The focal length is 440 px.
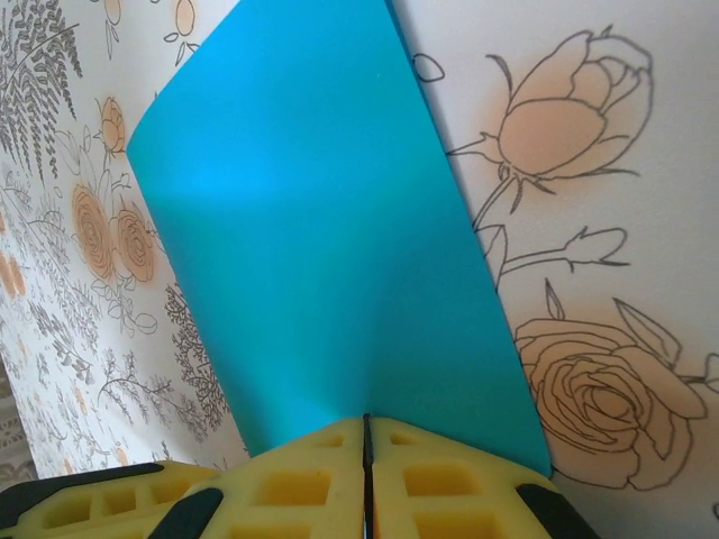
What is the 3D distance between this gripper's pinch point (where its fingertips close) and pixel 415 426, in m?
0.01

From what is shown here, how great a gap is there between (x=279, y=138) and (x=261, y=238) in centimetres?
2.4

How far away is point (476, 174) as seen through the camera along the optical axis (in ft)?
0.21

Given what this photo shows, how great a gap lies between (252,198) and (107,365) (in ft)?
0.53

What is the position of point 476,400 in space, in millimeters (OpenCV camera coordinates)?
(19, 22, 74)

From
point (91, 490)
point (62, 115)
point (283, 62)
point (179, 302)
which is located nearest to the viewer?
point (283, 62)

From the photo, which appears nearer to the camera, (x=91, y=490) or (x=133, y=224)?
(x=91, y=490)

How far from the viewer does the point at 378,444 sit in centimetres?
7.6

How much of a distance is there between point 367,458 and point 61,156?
0.610 feet

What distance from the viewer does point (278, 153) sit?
90mm

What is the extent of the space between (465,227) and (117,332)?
176 mm

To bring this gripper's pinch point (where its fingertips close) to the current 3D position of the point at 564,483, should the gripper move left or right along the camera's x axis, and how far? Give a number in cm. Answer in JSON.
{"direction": "right", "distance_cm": 3.0}

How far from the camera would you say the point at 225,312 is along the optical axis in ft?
0.40

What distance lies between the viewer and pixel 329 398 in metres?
0.10

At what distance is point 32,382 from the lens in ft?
1.20

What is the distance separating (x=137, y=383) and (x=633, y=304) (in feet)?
0.63

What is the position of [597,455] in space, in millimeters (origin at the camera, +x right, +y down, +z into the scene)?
(34, 27, 63)

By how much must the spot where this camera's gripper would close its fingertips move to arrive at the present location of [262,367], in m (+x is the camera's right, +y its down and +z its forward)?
(-0.028, -0.010, 0.022)

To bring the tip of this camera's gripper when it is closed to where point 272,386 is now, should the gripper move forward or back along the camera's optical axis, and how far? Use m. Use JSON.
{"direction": "forward", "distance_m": 0.022}

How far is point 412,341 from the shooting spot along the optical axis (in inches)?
3.11

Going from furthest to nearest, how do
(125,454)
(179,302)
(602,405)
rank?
(125,454) → (179,302) → (602,405)

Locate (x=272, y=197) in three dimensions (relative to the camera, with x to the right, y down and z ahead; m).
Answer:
(-0.019, -0.015, 0.094)

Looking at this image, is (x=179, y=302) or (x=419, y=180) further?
(x=179, y=302)

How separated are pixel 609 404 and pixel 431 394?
2.9 centimetres

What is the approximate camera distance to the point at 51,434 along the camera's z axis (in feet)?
1.20

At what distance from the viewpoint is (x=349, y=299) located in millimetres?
87

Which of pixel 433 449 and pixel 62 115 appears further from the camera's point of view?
pixel 62 115
